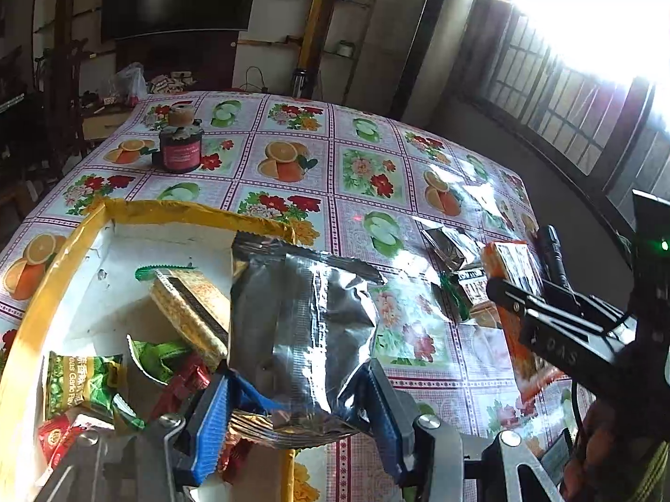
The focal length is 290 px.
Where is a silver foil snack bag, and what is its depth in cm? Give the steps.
Pixel: (302, 307)
Edges: (229, 336), (371, 352)
Size in pixels = sqrt((371 - 229)^2 + (352 - 336)^2) = 143 px
Physical size: about 5.3 cm
Depth = focal length * physical size / size in pixels = 290 * 5.3 / 143 = 10.7 cm
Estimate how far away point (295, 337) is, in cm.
10.0
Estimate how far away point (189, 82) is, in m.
1.704
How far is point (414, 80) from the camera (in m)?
1.422
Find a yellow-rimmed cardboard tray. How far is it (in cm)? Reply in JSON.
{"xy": [90, 300], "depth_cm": 19.9}
